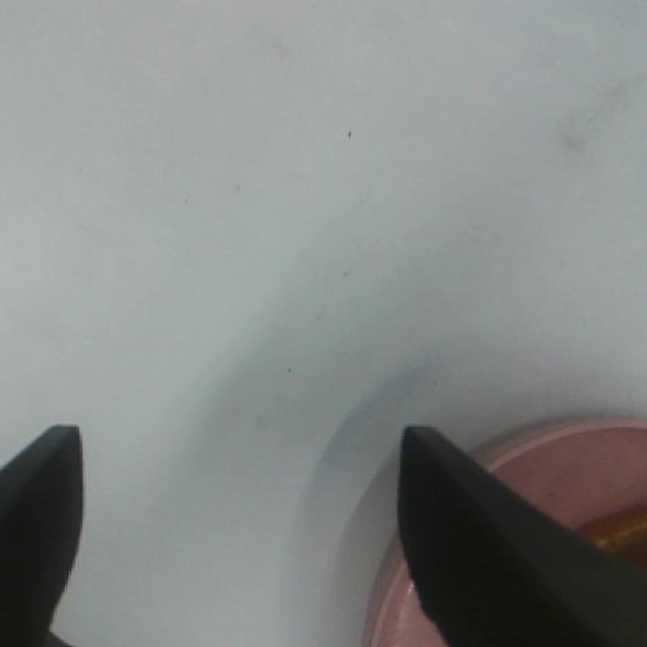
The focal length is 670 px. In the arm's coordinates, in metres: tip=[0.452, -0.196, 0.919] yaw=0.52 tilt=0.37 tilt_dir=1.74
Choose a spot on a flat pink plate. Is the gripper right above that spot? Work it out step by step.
Flat pink plate: pixel (547, 472)
Going straight down, the gripper lands at: (183, 362)
Gap right in the image ≈ 0.160 m
Gap up in the image ≈ -0.049 m
Image right, in the arm's axes = (cos(yaw), sin(yaw)) = (cos(0.52), sin(0.52)) = (0.868, 0.497)
Image up, in the arm's axes = (-sin(yaw), cos(yaw)) = (-0.497, 0.868)
Move = gap right × image right + gap up × image up = 0.160 × (0.868, 0.497) + (-0.049) × (-0.497, 0.868) = (0.163, 0.037) m
Target = tip + move = (0.452, -0.196) + (0.163, 0.037) = (0.615, -0.159) m
Distance to move = √(0.163² + 0.037²) = 0.167 m
Lined up (within 0.02 m)? 0.167 ≥ 0.02, so no
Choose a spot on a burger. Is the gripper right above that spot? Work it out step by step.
Burger: pixel (638, 530)
Going straight down, the gripper lands at: (183, 362)
Gap right in the image ≈ 0.190 m
Gap up in the image ≈ -0.069 m
Image right, in the arm's axes = (cos(yaw), sin(yaw)) = (cos(0.52), sin(0.52)) = (0.868, 0.497)
Image up, in the arm's axes = (-sin(yaw), cos(yaw)) = (-0.497, 0.868)
Move = gap right × image right + gap up × image up = 0.190 × (0.868, 0.497) + (-0.069) × (-0.497, 0.868) = (0.199, 0.035) m
Target = tip + move = (0.452, -0.196) + (0.199, 0.035) = (0.651, -0.161) m
Distance to move = √(0.199² + 0.035²) = 0.202 m
Lined up (within 0.02 m)? 0.202 ≥ 0.02, so no
